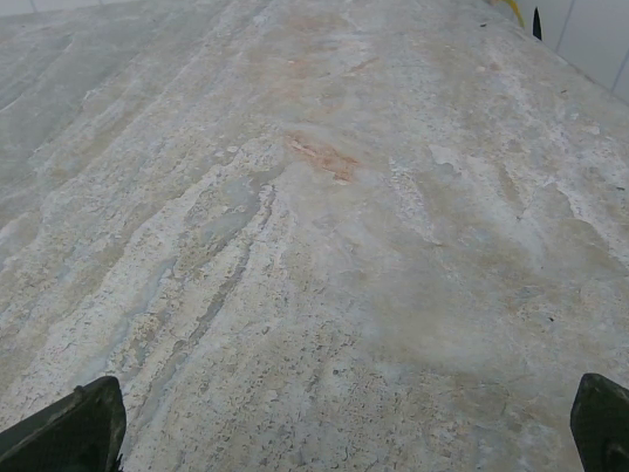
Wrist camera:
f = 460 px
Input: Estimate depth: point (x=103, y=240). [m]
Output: Approximately 0.204 m.
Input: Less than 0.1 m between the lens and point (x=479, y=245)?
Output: no
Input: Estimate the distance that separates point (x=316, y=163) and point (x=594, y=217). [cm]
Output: I get 13.1 cm.
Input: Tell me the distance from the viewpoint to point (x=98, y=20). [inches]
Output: Maybe 15.9 in.
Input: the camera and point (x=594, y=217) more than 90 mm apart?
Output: yes
